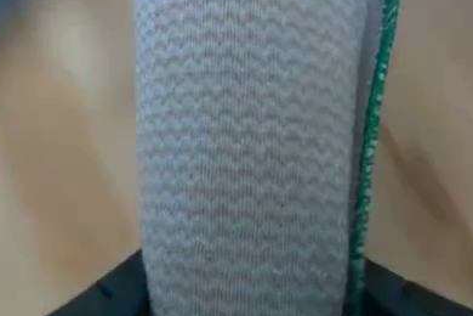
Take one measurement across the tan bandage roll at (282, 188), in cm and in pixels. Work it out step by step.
True size ≈ 4.6 cm
Edge pixels: (141, 188), (369, 188)
Apparent size = 369 − 141 = 228 px
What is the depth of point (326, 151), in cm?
7.1
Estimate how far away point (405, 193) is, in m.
0.14
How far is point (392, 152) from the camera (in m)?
0.14
